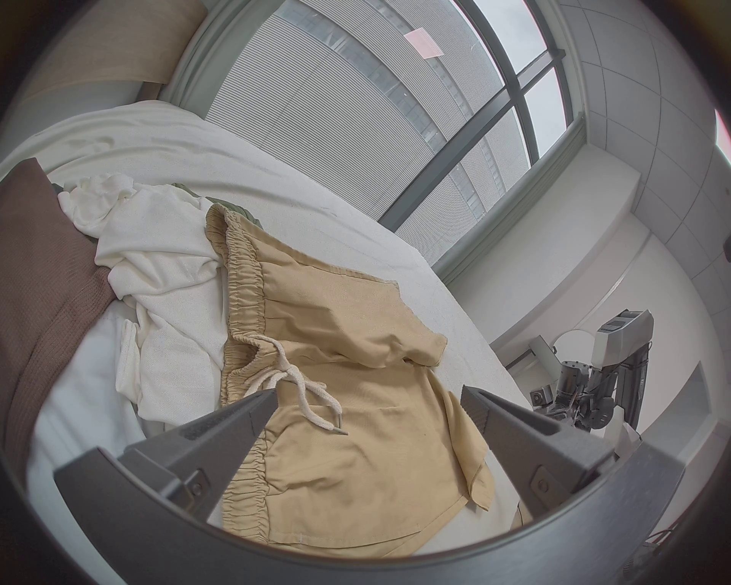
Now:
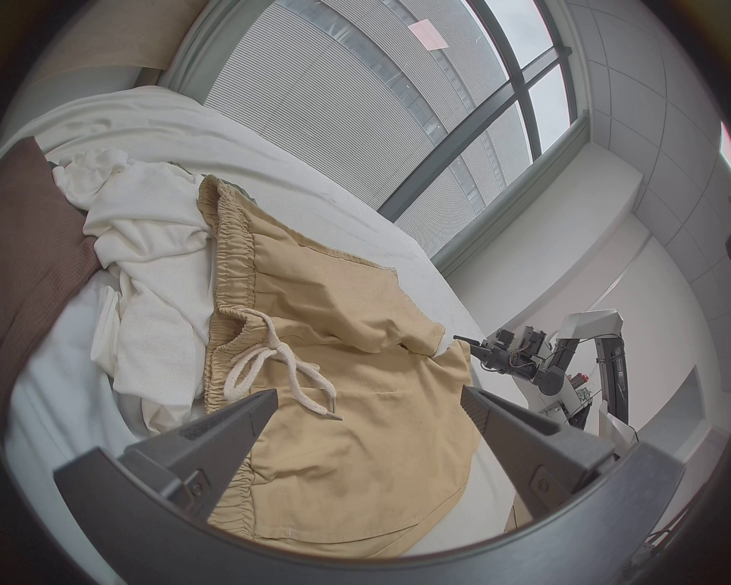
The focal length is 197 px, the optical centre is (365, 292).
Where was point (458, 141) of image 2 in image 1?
[456, 149]
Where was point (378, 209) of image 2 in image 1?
[379, 219]
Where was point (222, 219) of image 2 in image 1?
[231, 250]
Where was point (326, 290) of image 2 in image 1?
[332, 313]
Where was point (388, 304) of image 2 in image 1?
[391, 318]
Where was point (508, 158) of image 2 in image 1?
[507, 162]
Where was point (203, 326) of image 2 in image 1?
[218, 353]
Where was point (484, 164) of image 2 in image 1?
[483, 170]
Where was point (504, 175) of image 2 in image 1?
[503, 180]
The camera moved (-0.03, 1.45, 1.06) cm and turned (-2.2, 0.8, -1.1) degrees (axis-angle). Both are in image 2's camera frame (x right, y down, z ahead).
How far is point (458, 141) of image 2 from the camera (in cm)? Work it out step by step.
In image 1: (456, 149)
Lens distortion: too large to triangulate
Estimated depth ≈ 109.2 cm
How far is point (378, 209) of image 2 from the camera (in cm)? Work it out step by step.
In image 1: (379, 219)
Lens distortion: small
With the camera's turn undone = (379, 219) rotated by (2.2, -0.8, 1.1) degrees = (378, 211)
Parallax in y = 211 − 209 = 2 px, too small to triangulate
Estimated depth ≈ 145.5 cm
